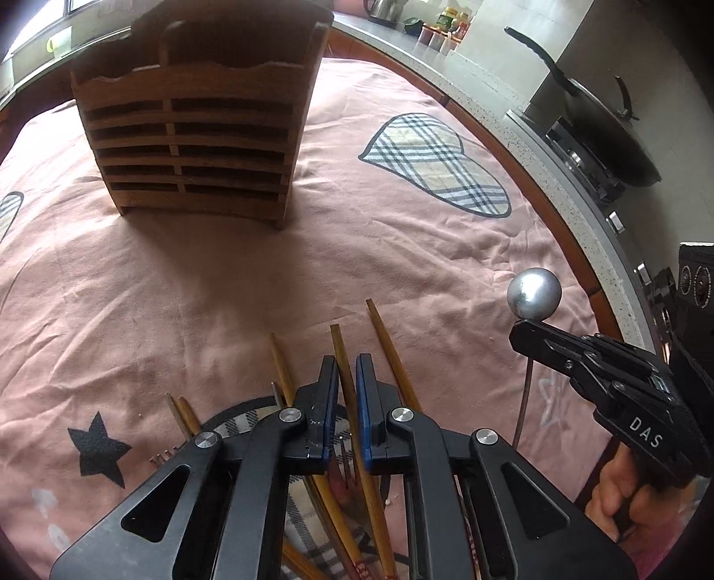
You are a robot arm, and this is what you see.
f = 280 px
[INFO] pixel (297, 139) depth value: 129 mm
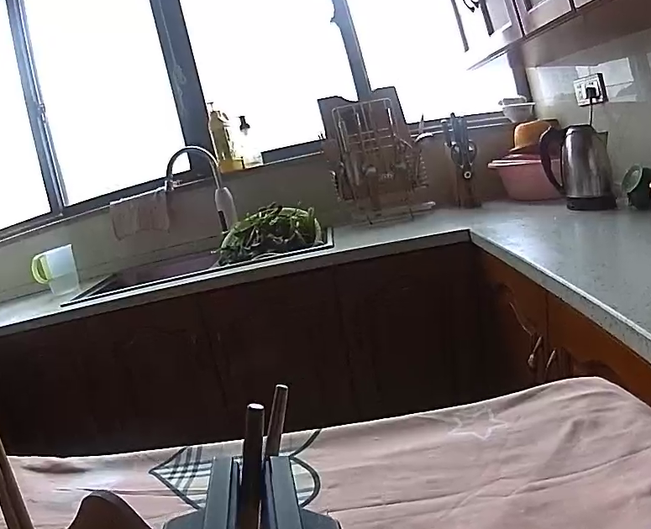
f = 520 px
[INFO] pixel (113, 409) depth value: 1370 mm
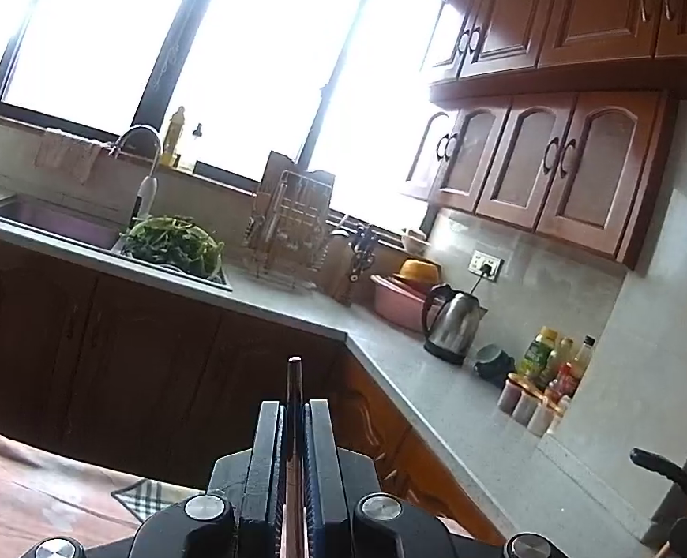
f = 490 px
[INFO] pixel (399, 31) depth value: 2039 mm
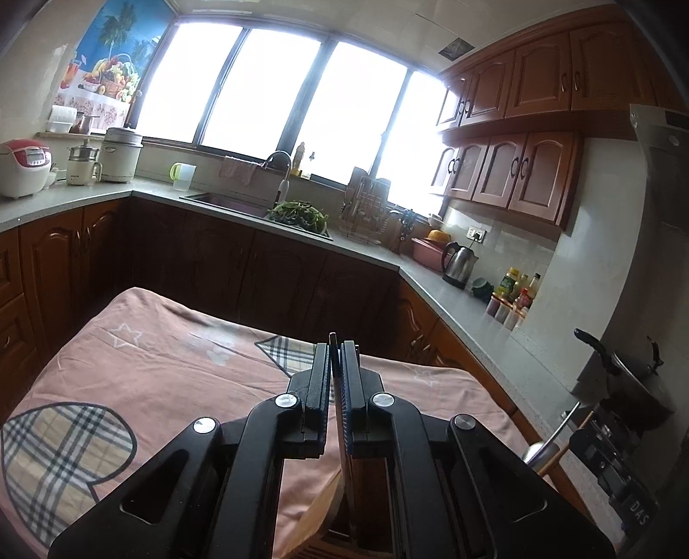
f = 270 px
[INFO] pixel (380, 201) depth value: 1572 mm
